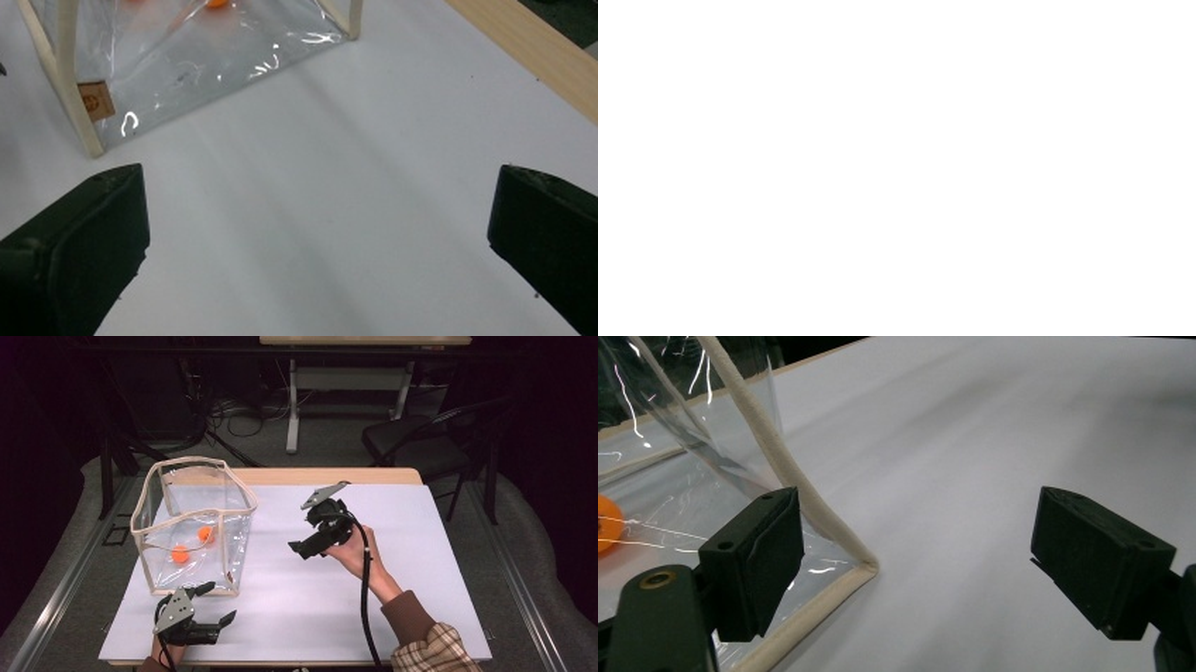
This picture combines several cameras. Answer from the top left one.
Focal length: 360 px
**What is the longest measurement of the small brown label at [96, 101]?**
26 mm

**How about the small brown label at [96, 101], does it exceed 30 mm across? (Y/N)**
N

